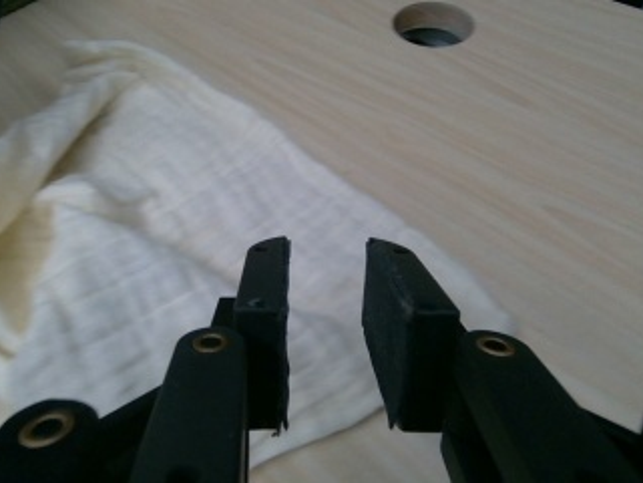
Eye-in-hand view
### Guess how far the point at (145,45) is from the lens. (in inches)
10.8 in

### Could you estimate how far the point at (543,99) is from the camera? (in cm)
23.9 cm

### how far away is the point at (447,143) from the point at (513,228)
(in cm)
5.5 cm

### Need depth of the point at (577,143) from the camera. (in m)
0.221 m

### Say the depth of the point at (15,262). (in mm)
177 mm

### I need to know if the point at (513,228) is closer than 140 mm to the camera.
no

